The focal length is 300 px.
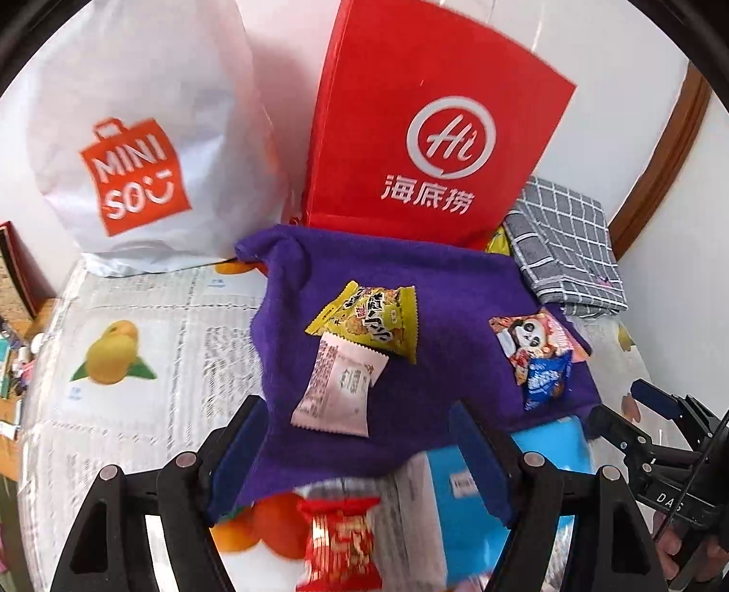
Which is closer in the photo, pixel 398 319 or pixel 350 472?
pixel 350 472

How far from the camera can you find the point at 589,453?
0.532 ft

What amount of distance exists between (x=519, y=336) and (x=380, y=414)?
0.546 ft

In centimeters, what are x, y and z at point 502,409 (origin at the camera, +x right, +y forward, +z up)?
(12.8, 23.6, -10.2)

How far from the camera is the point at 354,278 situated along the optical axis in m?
0.294

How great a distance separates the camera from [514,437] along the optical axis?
16.5 cm

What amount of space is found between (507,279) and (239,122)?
1.092 ft

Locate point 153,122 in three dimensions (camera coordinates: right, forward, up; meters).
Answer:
(-0.139, 0.133, 0.121)

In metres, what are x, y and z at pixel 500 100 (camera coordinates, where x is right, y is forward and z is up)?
(0.118, 0.197, 0.175)

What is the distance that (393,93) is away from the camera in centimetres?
19.0

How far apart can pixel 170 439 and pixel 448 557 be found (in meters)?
0.195

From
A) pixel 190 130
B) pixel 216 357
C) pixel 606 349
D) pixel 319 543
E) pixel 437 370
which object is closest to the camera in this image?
pixel 319 543

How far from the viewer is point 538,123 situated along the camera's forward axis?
8.45 inches

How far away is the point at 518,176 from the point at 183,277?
0.360 m

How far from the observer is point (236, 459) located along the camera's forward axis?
0.242 ft

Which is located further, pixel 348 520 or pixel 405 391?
pixel 405 391

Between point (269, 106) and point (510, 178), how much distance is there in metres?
0.277

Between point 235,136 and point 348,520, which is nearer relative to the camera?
point 348,520

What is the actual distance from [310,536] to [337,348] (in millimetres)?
140

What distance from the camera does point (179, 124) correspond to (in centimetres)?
14.4

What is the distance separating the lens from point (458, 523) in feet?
0.392

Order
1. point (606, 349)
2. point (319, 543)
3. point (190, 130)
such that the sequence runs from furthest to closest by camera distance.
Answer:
1. point (606, 349)
2. point (190, 130)
3. point (319, 543)

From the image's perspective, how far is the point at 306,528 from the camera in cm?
14.4
